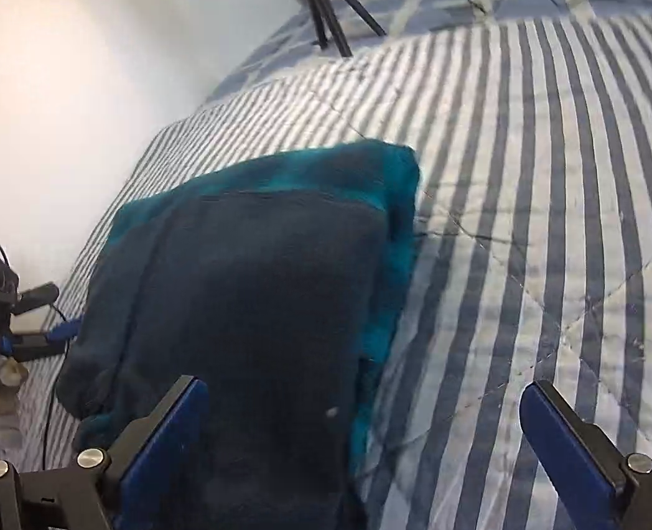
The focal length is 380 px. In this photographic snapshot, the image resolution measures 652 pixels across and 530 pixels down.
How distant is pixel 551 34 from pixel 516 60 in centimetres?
8.2

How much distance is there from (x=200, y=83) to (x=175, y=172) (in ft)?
1.030

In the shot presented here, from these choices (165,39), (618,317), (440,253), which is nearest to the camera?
(618,317)

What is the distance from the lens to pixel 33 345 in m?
0.342

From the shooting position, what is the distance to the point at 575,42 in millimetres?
308

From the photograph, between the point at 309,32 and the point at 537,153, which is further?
the point at 309,32

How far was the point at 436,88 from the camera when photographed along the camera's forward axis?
362 millimetres

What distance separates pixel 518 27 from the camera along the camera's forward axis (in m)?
0.368

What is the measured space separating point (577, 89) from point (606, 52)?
94 mm

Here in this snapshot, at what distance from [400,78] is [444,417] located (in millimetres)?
376

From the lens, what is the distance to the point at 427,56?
0.410 meters

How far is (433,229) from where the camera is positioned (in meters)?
0.255

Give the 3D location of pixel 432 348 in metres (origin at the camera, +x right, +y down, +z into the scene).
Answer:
(0.059, 0.047, 0.207)

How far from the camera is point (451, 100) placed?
33.6 cm

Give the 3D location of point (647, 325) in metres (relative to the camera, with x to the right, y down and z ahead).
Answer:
(0.167, 0.032, 0.148)

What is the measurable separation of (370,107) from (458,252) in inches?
9.26

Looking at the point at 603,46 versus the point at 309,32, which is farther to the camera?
the point at 309,32

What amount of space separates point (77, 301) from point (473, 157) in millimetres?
592

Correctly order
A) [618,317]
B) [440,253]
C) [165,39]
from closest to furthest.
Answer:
[618,317] → [440,253] → [165,39]

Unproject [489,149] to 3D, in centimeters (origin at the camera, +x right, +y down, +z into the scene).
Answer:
(12.8, -9.2, 27.5)

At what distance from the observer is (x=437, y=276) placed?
0.232m

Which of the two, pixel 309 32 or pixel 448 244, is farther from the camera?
pixel 309 32

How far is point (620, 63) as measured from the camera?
260 mm
